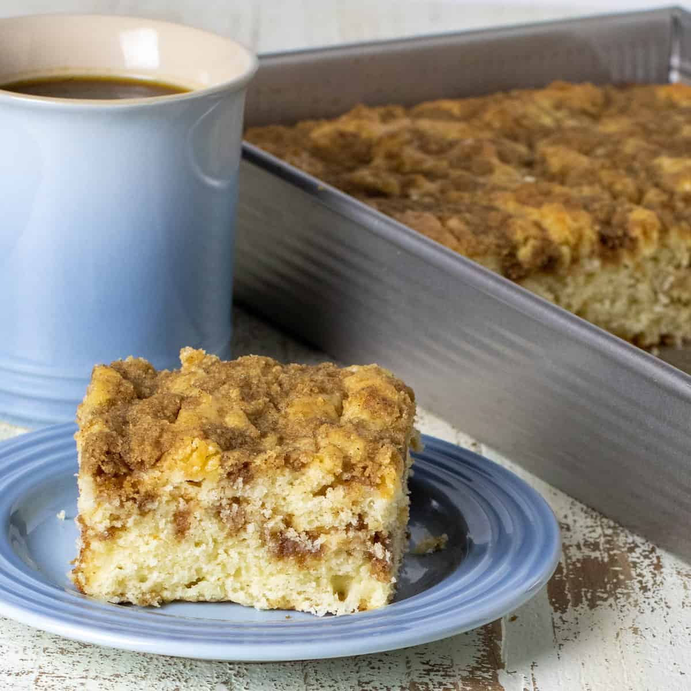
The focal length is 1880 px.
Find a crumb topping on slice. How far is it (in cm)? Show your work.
Location: (239, 420)
Opposite edges: (79, 422), (413, 414)
Size in pixels = √((413 − 79)² + (422 − 414)²) = 334 px
Physical size ≈ 7.9 cm
Distance = focal length × physical size / size in pixels = 1880 × 7.9 / 334 = 44.5 cm
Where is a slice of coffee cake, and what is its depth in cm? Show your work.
Location: (244, 483)
Opposite edges: (80, 483), (404, 483)
Size in pixels = 404 − 80 = 324 px
Physical size ≈ 7.4 cm
Distance = focal length × physical size / size in pixels = 1880 × 7.4 / 324 = 42.9 cm
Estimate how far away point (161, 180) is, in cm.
50.2
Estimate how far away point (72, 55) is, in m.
0.54
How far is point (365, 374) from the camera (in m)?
0.46
